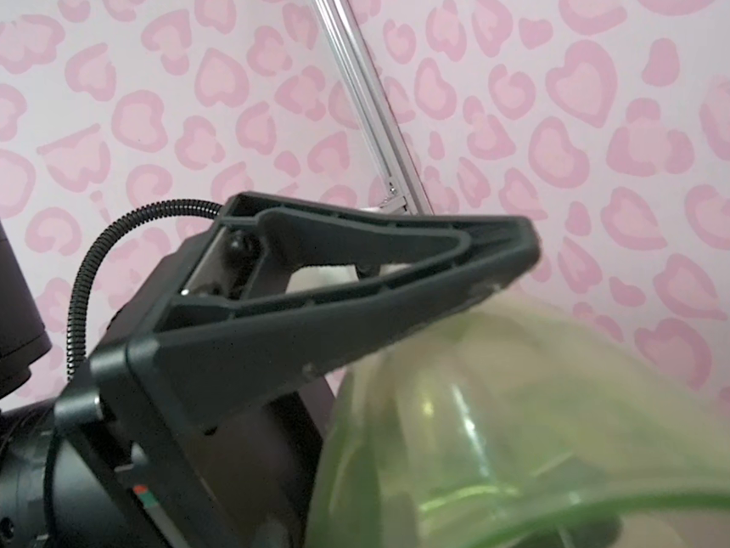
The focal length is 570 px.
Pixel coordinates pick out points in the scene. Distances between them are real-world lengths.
Now find how far the point at (419, 183) is from the point at (436, 123). 9.7 cm
How far does the point at (198, 173) lie from the point of view of this shot? 69.3 cm
Check whether the distance from the camera to the point at (25, 334) exceeds 10 cm. Yes or no? yes
How far from the camera would you say the point at (239, 67) is? 71.7 cm
